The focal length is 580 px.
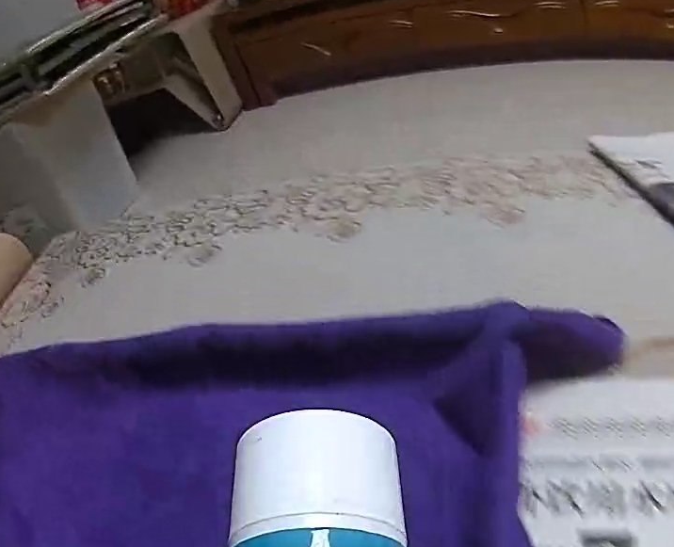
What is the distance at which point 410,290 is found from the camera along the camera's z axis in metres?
0.338

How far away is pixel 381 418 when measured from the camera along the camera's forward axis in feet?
0.844

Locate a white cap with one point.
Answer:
[318, 471]

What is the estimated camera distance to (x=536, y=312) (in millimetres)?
232

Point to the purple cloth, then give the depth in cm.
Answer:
(120,487), 26.6 cm

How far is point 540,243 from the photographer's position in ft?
1.125

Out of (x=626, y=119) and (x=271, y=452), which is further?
(x=626, y=119)

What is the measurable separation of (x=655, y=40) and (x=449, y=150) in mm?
960

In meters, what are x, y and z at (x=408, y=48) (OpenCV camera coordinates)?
(0.239, -0.783, 1.881)

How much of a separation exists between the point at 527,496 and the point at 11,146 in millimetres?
1460

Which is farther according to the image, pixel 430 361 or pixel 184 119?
pixel 184 119

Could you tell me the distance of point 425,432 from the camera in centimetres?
24.6

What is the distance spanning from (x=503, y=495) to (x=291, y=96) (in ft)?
6.753

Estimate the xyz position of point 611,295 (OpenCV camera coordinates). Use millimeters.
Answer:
(148, 5, 292)

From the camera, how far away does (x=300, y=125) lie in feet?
5.953

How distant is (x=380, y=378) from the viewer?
10.60 inches

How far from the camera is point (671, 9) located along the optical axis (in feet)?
5.110

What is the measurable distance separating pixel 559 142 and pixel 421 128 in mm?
387

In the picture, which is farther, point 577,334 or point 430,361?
point 430,361
